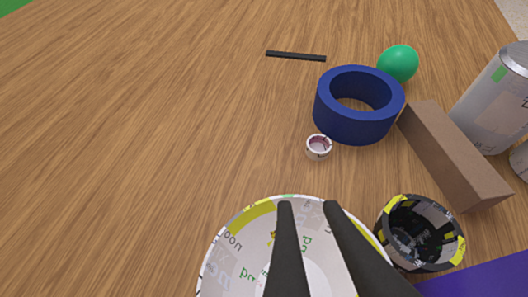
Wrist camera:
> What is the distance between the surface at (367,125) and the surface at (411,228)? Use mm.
115
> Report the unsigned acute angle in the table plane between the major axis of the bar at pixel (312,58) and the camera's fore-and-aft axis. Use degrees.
75
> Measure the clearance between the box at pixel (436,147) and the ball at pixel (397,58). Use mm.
58
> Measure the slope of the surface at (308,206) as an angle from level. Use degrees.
59
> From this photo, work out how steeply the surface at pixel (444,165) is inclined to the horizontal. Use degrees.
90
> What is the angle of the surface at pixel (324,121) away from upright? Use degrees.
0
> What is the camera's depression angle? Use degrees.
53
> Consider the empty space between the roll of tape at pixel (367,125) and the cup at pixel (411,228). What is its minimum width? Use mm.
94
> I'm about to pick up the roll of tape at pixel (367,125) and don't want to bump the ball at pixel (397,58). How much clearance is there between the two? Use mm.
28
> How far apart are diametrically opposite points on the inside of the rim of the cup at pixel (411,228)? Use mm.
51
